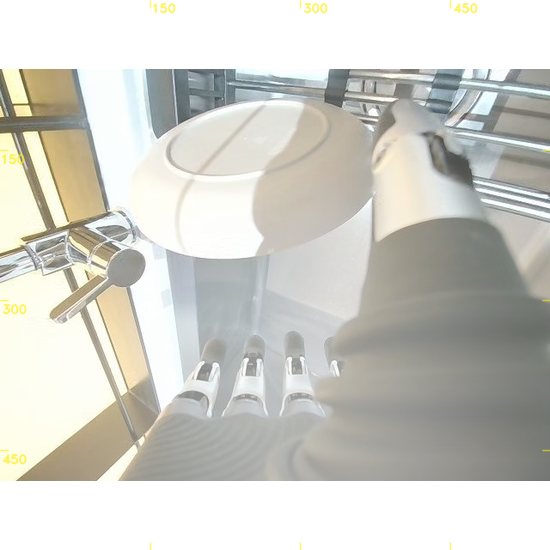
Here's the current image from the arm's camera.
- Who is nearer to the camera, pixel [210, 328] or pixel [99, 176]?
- Pixel [99, 176].
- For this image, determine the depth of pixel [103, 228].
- 26.7 centimetres.
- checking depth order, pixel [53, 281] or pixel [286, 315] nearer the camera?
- Pixel [53, 281].
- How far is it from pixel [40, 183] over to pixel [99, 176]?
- 6.2 centimetres.
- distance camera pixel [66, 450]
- 49.6 centimetres.
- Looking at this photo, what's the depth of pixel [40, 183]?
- 30.8 centimetres.
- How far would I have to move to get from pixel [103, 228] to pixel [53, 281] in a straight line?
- 18.1 centimetres.
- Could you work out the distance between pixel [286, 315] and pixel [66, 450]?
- 49.9 centimetres.
